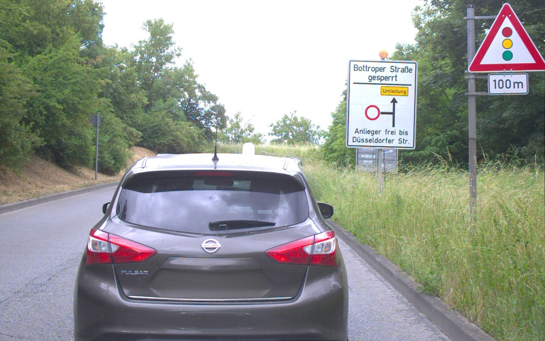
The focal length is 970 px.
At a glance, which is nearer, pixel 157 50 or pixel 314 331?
pixel 314 331

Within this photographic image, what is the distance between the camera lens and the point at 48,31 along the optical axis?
35.7 m

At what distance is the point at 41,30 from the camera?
35280 millimetres

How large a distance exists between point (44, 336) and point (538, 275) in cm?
403

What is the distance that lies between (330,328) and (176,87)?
238 feet

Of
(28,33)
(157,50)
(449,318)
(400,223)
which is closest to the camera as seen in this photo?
(449,318)

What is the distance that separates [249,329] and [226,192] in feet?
2.80

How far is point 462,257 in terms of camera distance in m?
8.66

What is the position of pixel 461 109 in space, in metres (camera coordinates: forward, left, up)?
(32.11, -6.31, 1.88)

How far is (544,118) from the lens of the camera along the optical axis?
3527 cm

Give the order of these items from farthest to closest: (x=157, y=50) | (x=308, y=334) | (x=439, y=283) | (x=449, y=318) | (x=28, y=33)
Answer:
(x=157, y=50), (x=28, y=33), (x=439, y=283), (x=449, y=318), (x=308, y=334)

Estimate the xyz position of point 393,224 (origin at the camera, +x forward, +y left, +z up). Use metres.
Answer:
(14.11, -1.78, -0.82)

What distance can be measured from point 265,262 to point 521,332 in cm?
224

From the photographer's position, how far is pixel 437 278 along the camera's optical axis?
32.3ft

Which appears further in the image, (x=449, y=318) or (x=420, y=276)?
(x=420, y=276)

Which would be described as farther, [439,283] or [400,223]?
[400,223]

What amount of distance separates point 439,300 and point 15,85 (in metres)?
21.0

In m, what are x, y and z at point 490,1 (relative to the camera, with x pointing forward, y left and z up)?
(31.15, -7.05, 5.25)

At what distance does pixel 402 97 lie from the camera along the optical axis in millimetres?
22221

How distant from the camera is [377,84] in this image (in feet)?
72.8

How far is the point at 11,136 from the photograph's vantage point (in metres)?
30.4

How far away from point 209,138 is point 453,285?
67000 mm

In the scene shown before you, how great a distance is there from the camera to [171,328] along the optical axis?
5.72 m
